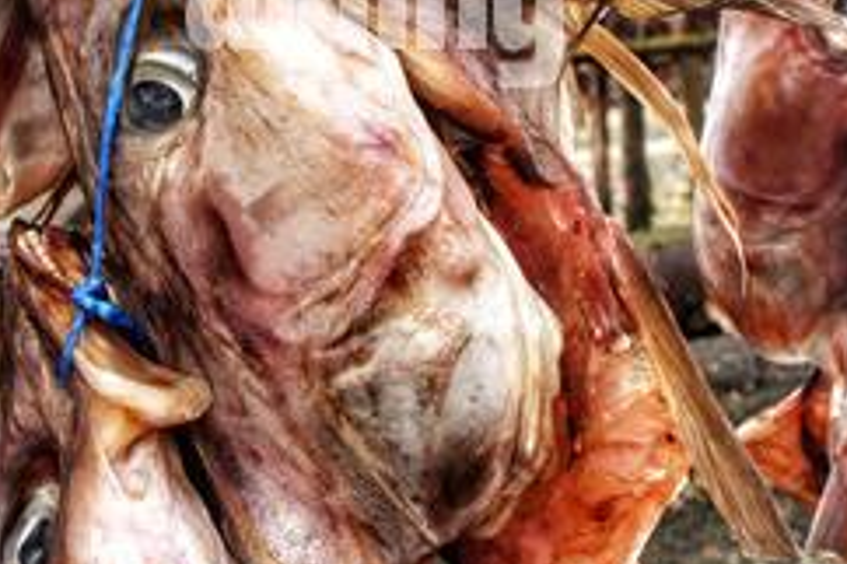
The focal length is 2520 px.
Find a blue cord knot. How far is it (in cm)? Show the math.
Location: (96, 313)
Edge pixels: (57, 373), (113, 299)
Span in the image = √((113 - 57)² + (373 - 299)²) = 93 px
Real span ≈ 3.1 cm
Depth = focal length · real span / span in the image = 2520 · 3.1 / 93 = 84.0 cm
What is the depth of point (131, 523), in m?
0.83
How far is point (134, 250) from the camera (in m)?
0.87
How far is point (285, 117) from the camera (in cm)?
83.8
